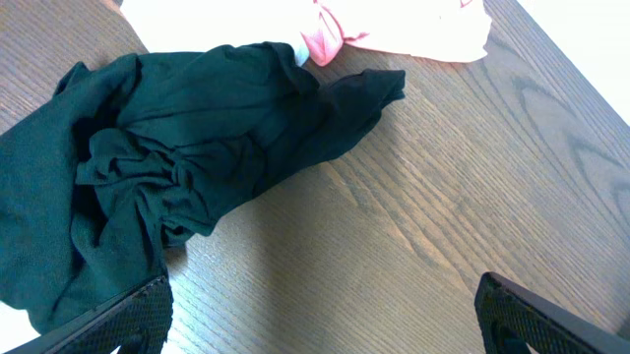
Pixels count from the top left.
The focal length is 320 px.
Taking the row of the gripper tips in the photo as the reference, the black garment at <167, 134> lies above it.
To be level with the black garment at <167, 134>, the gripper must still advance 11.7 centimetres.
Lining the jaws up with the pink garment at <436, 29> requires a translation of 12.4 centimetres to the right and 6.4 centimetres up.
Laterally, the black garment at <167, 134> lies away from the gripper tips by 9.2 centimetres to the left.
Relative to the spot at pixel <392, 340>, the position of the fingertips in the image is higher.
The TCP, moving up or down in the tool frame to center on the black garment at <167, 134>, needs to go 1.0 centimetres up.
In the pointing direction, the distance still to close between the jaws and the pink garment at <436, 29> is 29.5 centimetres.
